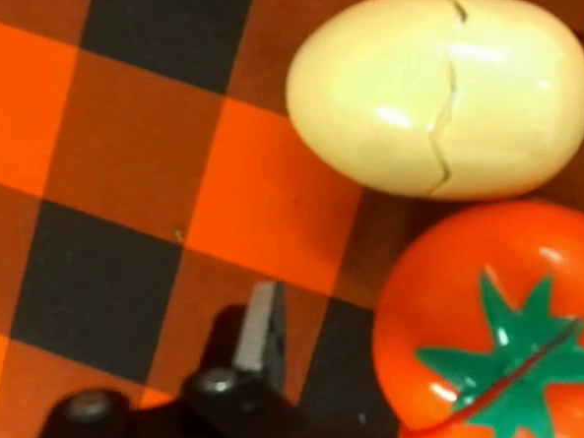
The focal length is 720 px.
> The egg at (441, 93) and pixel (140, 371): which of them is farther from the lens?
Pixel (140, 371).
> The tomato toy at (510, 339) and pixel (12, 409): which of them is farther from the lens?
Pixel (12, 409).
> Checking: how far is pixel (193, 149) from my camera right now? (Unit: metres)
0.188 m.
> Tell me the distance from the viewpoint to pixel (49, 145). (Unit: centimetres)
19.4 cm.
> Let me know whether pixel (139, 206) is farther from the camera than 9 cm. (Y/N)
Y.
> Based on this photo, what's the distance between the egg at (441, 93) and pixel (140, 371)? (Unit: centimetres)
11.3 cm.
